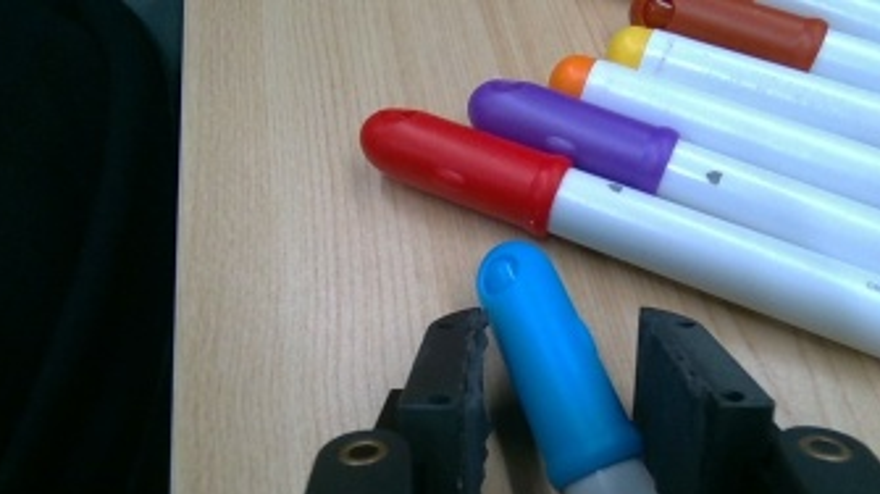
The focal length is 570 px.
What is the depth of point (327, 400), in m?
0.112
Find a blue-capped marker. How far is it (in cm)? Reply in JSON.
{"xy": [587, 437], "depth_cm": 8.2}
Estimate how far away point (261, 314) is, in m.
0.120
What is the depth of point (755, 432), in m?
0.066
